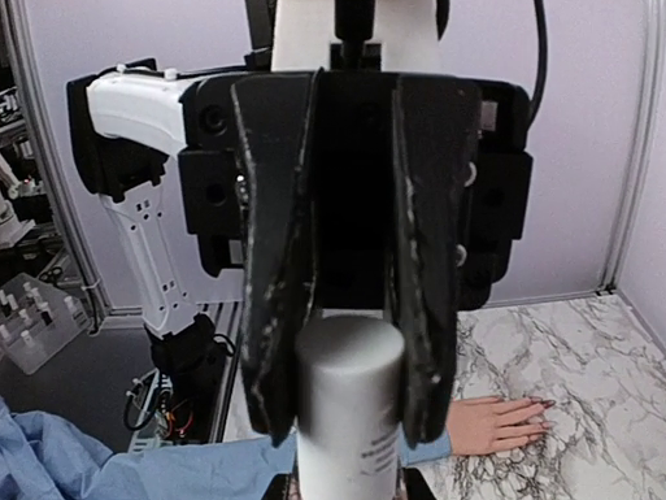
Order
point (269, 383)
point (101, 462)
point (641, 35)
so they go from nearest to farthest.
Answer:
point (269, 383) < point (101, 462) < point (641, 35)

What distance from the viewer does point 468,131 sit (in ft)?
0.281

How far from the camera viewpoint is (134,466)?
430 mm

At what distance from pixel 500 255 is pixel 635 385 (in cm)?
61.8

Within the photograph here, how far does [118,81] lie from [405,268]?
14.39 inches

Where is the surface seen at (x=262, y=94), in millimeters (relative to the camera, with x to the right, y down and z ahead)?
(-16, -35, 97)

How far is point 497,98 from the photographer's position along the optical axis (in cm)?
12.1

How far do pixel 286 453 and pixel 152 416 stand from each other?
0.230 m

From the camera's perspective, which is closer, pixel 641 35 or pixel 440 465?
pixel 440 465

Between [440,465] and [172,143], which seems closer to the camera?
[172,143]

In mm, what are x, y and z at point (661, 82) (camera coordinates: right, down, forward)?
(560, -293, 589)

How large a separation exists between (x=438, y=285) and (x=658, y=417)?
0.667 metres

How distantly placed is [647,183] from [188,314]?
2.578 ft

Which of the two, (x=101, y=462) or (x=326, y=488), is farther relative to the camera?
(x=101, y=462)

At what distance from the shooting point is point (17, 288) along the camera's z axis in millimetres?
820

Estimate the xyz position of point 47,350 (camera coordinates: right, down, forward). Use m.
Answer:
(-0.527, 0.179, 0.697)

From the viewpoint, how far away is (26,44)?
0.556m

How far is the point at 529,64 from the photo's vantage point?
2.023 feet

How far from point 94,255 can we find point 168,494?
0.505 m

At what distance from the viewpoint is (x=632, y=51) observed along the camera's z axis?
23.39 inches

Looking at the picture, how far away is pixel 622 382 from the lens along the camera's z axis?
560 mm

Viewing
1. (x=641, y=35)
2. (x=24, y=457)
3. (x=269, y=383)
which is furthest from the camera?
(x=641, y=35)

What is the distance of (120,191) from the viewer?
1.373 feet
